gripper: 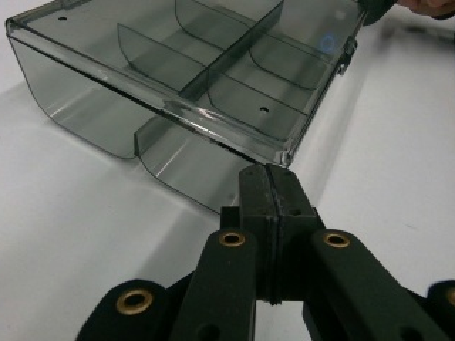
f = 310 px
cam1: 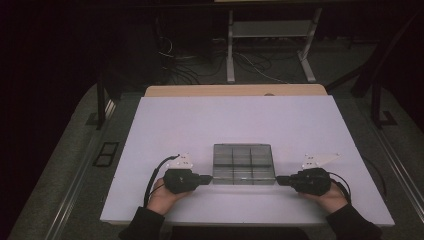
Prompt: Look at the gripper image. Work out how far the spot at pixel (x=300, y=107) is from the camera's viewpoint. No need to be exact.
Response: about 20 centimeters

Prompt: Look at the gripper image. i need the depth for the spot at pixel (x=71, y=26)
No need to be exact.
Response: about 15 centimeters

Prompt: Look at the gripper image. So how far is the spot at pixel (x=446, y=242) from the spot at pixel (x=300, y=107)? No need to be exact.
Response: about 11 centimeters

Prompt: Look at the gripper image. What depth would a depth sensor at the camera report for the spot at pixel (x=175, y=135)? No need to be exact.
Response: about 12 centimeters

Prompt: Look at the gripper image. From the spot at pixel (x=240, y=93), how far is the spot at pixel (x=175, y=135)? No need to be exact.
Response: about 10 centimeters

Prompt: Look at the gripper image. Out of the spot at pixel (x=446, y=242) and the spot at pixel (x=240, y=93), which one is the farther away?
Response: the spot at pixel (x=240, y=93)

